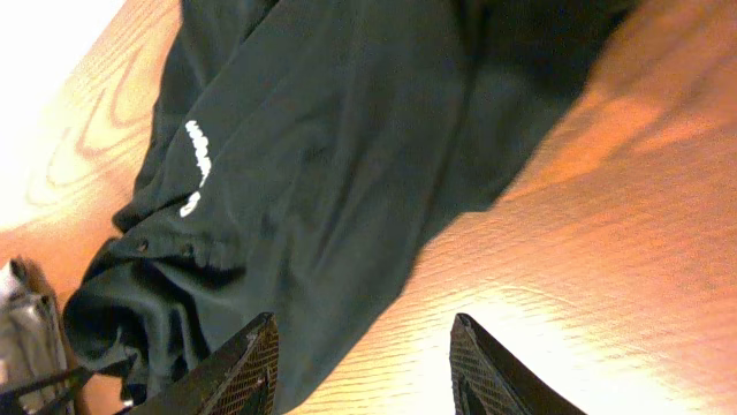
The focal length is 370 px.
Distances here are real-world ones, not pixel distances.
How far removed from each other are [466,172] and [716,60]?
122mm

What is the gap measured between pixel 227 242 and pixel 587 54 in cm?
29.2

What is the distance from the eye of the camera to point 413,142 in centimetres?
24.1

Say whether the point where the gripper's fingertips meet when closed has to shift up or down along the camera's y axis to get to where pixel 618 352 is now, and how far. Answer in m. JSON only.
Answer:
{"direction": "down", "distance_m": 0.041}

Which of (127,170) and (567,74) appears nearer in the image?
(567,74)

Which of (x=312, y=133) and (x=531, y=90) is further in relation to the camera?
(x=312, y=133)

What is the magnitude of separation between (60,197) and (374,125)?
0.514 m

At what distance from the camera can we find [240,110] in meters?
0.313

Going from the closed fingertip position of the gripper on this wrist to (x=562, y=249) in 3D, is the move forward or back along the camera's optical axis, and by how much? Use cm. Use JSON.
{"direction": "forward", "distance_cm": 10.8}

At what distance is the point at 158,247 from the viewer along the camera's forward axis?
36.2 centimetres

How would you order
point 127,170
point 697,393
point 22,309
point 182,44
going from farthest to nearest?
point 22,309
point 127,170
point 182,44
point 697,393

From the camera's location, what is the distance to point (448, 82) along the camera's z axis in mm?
226

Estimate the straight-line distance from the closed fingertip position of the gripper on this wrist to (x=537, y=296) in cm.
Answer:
15.3

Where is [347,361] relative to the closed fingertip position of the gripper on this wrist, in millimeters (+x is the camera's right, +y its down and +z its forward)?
(-13, 83, 187)

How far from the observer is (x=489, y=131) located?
219 millimetres

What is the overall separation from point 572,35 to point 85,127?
1.781ft

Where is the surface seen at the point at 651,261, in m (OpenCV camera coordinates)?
(0.141, 0.027, 0.183)

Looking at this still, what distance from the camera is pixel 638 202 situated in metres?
0.184

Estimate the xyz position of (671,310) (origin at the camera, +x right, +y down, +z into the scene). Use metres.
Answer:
(0.149, 0.051, 0.180)

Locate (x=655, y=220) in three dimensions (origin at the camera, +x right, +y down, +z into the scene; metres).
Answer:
(0.142, 0.007, 0.181)

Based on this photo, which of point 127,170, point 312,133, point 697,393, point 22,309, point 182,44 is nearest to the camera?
point 697,393

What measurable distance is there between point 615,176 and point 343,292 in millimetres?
181

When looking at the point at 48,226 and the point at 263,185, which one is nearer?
the point at 263,185

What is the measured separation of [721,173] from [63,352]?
0.743m

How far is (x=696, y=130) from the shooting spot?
17.1 centimetres

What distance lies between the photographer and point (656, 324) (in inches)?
7.21

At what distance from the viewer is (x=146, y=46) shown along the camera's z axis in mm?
393
